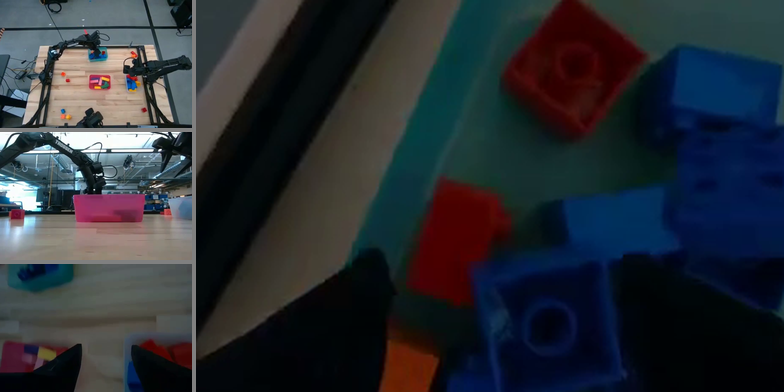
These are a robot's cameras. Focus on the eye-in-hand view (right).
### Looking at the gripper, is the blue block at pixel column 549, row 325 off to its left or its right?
right

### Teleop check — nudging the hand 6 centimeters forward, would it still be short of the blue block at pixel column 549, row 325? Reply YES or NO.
NO

